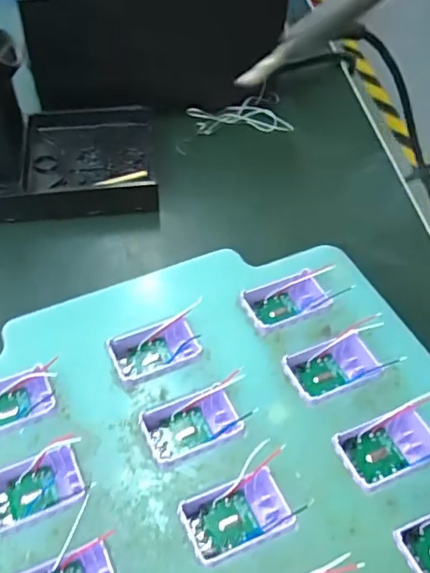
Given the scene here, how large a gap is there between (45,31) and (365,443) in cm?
25.2

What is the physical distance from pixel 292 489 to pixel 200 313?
0.072 meters

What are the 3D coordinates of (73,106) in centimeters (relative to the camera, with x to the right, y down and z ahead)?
(-8.1, -10.3, 30.1)

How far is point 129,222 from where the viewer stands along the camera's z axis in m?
0.277

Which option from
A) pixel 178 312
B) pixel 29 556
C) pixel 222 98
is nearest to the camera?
pixel 29 556

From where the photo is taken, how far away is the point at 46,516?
14.9 cm

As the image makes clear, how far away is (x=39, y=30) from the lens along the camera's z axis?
0.902 feet

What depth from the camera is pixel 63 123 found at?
11.89 inches

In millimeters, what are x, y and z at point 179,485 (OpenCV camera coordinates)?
(-11, 62, 160)

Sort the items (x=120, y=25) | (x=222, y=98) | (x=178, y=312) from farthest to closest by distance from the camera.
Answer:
(x=222, y=98), (x=120, y=25), (x=178, y=312)

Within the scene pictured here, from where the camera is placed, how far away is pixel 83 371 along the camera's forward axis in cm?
18.1

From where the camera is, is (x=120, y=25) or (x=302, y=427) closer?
(x=302, y=427)

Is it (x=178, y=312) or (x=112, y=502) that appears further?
(x=178, y=312)

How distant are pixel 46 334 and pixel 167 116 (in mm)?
177

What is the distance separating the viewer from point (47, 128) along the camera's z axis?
30.1 cm

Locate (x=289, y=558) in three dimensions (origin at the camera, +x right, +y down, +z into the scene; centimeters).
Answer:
(2.2, 7.9, 14.9)

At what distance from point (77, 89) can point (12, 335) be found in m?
0.169

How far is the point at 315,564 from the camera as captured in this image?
0.490 feet

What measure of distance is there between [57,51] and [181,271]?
6.18 inches

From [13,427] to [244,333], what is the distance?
0.089 meters

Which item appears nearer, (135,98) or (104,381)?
(104,381)

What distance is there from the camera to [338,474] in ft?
0.548

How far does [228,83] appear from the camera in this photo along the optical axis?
1.056 ft
